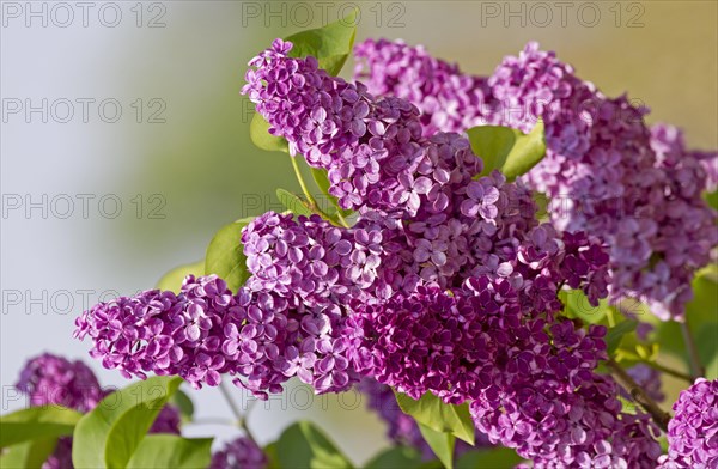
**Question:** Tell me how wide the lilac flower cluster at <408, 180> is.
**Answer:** Roughly 9.2 cm.

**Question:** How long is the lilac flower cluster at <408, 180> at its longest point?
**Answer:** Roughly 18.0 cm.

